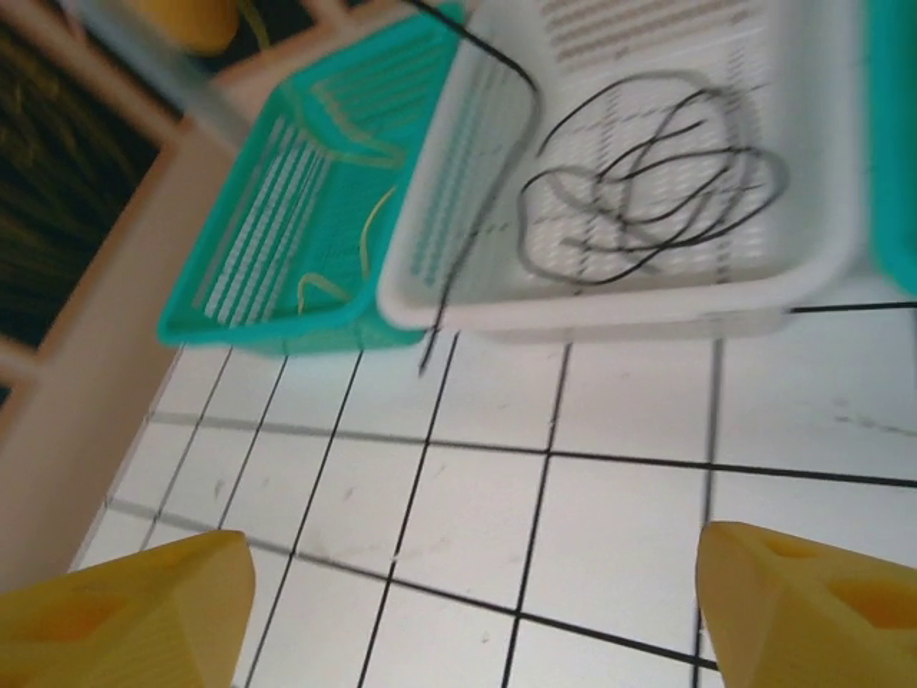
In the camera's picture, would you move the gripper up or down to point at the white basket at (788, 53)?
The gripper should go up.
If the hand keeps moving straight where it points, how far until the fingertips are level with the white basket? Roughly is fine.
377 mm ahead.
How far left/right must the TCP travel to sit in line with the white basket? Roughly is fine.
Roughly 228 mm right.
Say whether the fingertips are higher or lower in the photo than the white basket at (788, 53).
The fingertips are lower in the photo.
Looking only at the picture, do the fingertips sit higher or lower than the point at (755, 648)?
In the picture, the fingertips appear higher than the point at (755, 648).
